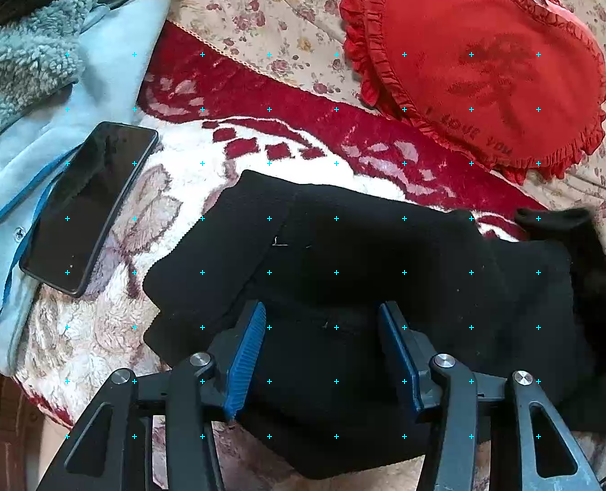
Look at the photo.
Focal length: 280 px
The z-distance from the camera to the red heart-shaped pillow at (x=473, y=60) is 9 in.
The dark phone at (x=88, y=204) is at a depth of 7 in.
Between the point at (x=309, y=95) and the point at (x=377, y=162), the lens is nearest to the point at (x=377, y=162).
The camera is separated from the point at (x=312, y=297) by 5 in.
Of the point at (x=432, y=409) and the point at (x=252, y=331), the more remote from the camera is the point at (x=252, y=331).
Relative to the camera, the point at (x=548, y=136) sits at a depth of 10 in.
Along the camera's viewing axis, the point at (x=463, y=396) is 2 in out.
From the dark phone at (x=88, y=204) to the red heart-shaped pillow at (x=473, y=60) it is 16 in.
